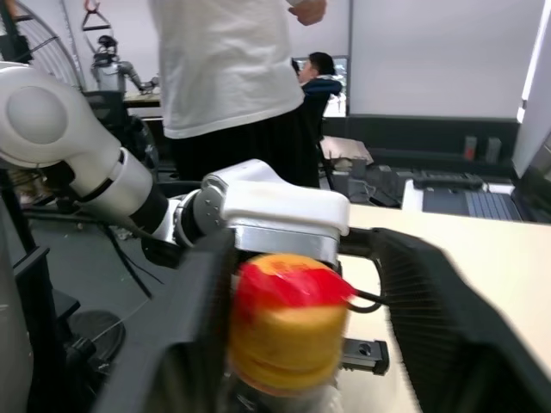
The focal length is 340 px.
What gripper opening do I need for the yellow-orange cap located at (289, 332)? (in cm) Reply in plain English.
To fit around the yellow-orange cap located at (289, 332), the fingers should spread 2.8cm.
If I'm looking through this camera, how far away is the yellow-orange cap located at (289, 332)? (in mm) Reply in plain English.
From the lens, the yellow-orange cap located at (289, 332) is about 73mm away.
